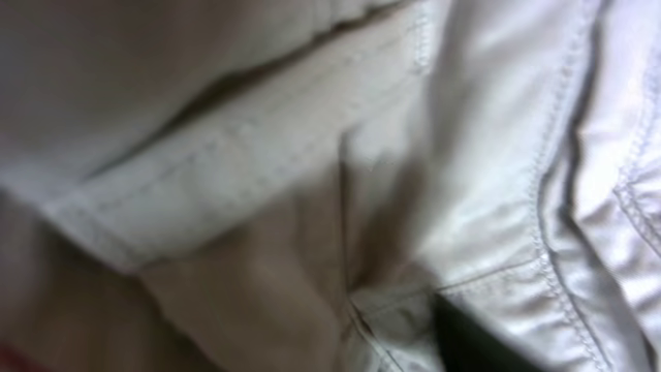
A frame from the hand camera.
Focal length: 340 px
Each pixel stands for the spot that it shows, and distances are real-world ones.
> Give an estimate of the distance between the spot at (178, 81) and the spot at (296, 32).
0.029 m
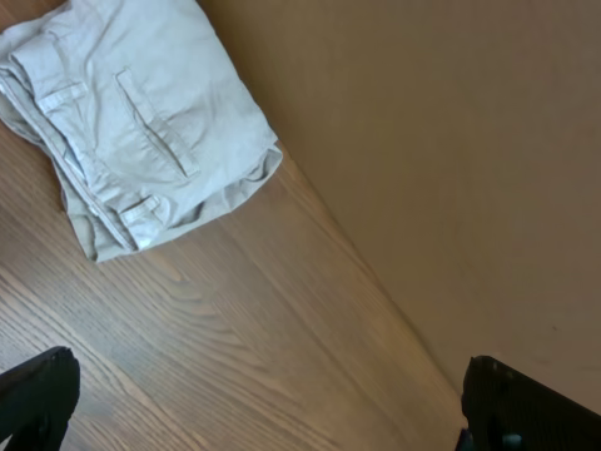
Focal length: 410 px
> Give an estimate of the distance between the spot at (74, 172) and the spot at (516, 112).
0.424 m
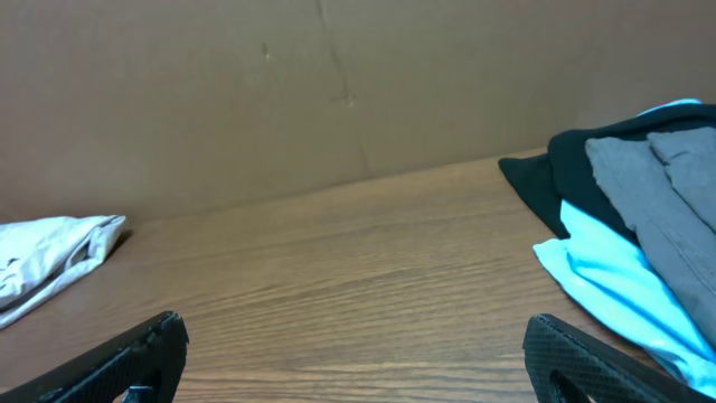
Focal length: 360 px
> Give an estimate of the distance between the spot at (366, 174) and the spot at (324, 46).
0.224 m
